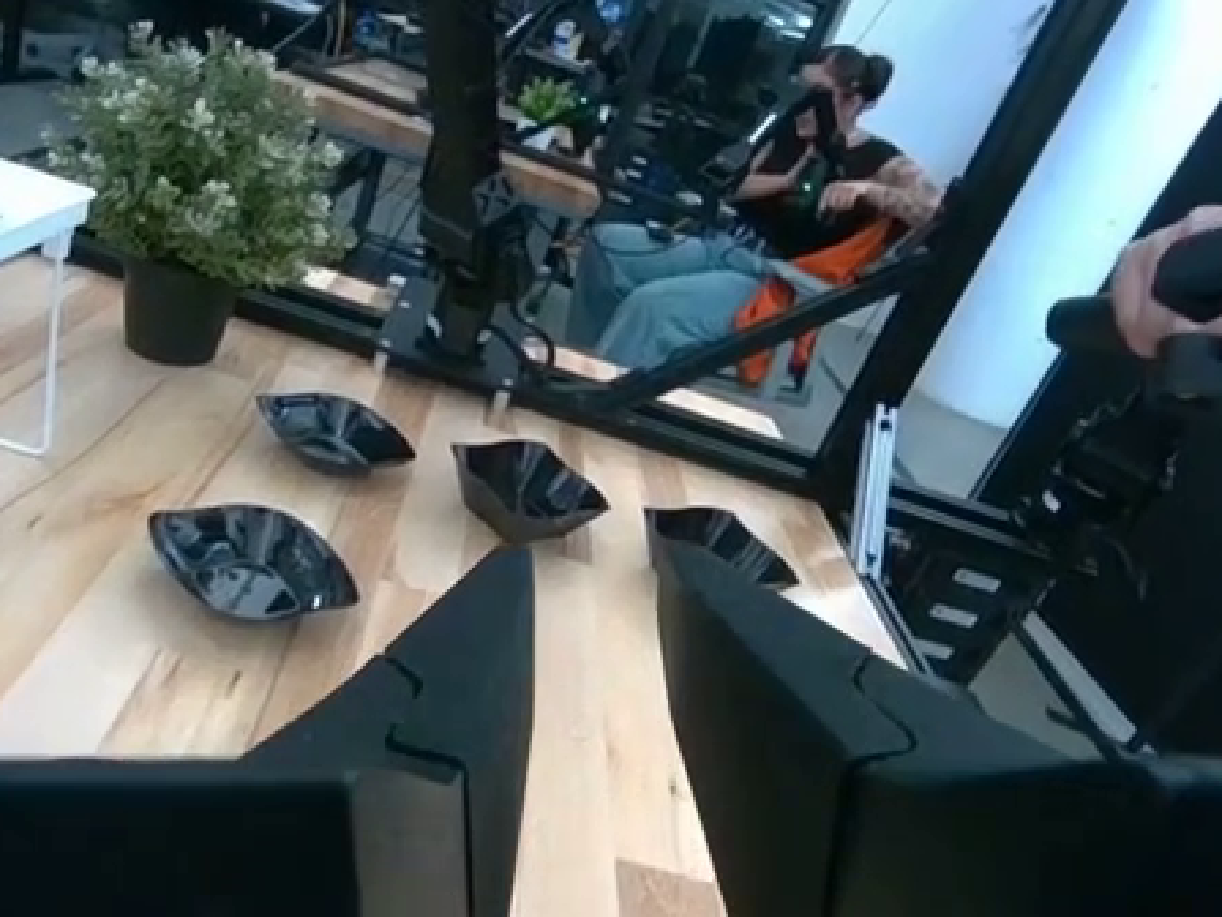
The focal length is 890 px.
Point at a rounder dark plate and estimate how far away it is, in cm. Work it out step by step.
Pixel: (331, 427)
Edges: (274, 433), (399, 433)
Span in the image = 399 - 274 = 125 px
Actual span ≈ 8.3 cm
Distance from the camera = focal length · actual span / span in the image = 890 · 8.3 / 125 = 59.1 cm
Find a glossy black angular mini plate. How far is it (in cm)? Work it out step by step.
Pixel: (246, 558)
Edges: (165, 563), (342, 563)
Span in the image = 342 - 165 = 177 px
Actual span ≈ 8.6 cm
Distance from the camera = focal length · actual span / span in the image = 890 · 8.6 / 177 = 43.2 cm
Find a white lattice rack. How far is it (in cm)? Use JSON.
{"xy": [4, 211], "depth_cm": 40.1}
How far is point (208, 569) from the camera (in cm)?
43.2
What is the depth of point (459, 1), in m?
0.57
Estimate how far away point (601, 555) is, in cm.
60.6
